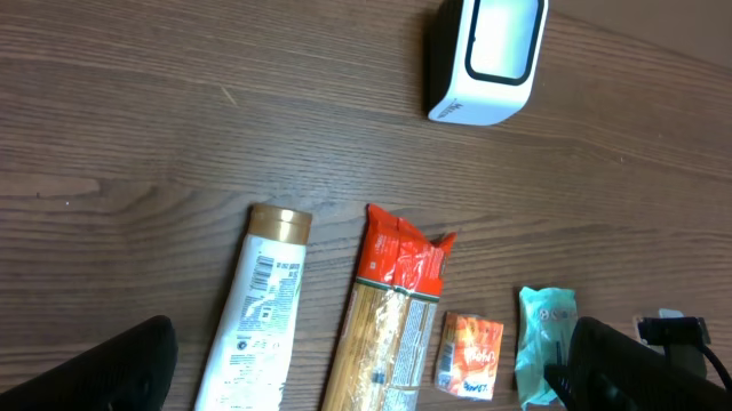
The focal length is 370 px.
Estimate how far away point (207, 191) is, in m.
0.31
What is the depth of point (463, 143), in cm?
40.0
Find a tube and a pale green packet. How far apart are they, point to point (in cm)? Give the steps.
Tube: at (245, 375), depth ≈ 28.5 cm
Pale green packet: at (547, 304), depth ≈ 41.5 cm
Difference in the image plane ≈ 29.7 cm
Depth difference = 41.5 − 28.5 = 13.0 cm
Distance = √(difference in the image plane² + depth difference²) = √(29.7² + 13.0²) = 32.4 cm
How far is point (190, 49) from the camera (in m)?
0.31
